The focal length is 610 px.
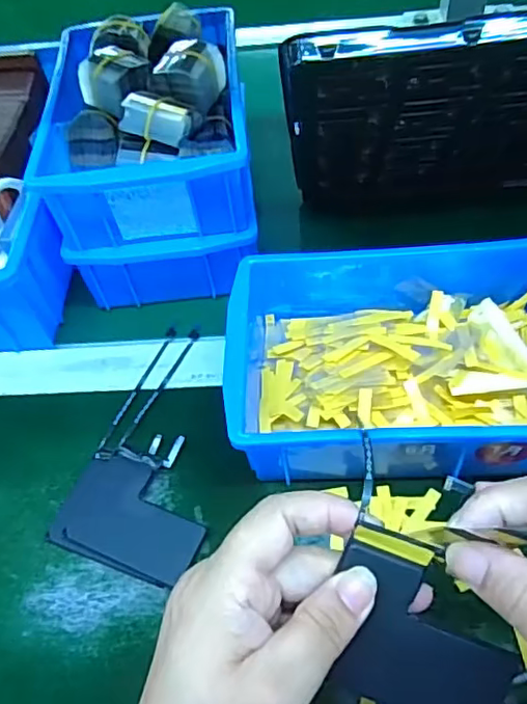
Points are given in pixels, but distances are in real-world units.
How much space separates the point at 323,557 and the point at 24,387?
27.3cm

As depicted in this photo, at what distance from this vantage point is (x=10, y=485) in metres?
0.375

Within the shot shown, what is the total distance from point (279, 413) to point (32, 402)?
6.77 inches

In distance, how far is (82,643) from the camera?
31.6cm

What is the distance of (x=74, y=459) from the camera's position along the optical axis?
378mm

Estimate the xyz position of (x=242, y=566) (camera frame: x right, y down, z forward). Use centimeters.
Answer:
(-0.7, 7.3, 20.5)

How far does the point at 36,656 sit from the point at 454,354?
11.27 inches

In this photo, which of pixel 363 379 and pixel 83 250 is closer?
pixel 363 379

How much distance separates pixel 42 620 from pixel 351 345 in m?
0.234

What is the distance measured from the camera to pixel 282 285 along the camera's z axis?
16.74 inches

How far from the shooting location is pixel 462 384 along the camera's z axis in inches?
13.71

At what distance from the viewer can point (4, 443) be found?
1.288 ft

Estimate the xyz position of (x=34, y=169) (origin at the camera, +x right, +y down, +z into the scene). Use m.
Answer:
(-0.138, -0.110, 0.371)

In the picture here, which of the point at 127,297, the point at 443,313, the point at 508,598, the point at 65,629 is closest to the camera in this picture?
the point at 508,598

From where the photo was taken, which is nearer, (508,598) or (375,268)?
(508,598)

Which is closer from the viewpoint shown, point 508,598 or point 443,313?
point 508,598

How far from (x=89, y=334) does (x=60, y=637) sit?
0.689ft

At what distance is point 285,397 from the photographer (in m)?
0.369

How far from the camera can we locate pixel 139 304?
0.453 metres

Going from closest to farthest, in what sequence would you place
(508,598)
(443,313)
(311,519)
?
(508,598)
(311,519)
(443,313)

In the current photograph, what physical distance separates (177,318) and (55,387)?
0.099m

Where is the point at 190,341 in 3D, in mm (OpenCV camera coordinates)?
(-52, -8, 433)

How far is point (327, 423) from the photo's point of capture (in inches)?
13.90
